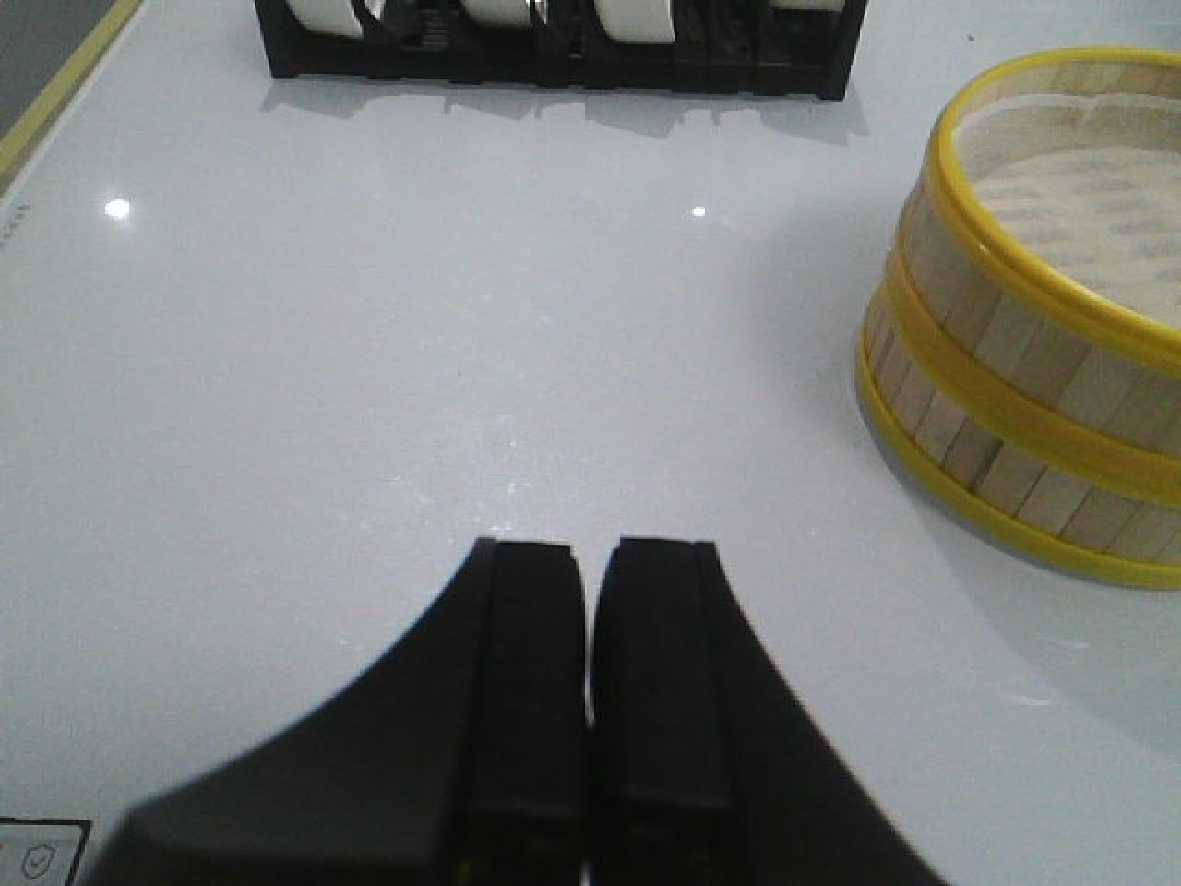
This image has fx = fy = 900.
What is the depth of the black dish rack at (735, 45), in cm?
61.3
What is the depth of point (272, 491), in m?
0.403
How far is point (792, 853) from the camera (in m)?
0.067
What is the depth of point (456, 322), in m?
0.480
